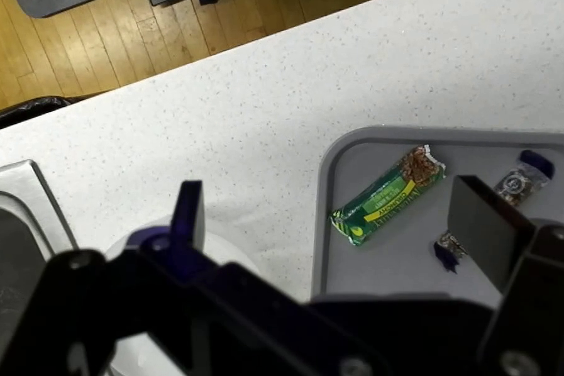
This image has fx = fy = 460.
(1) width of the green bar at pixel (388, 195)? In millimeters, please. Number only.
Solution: 41
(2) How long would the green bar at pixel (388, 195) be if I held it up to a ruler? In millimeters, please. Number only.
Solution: 131
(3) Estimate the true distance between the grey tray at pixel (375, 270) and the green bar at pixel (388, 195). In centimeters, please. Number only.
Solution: 10.8
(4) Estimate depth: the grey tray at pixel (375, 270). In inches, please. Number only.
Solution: 21.7
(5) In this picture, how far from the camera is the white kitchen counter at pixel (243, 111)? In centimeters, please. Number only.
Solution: 51.7
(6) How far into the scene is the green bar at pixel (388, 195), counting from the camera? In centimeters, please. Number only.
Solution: 50.1
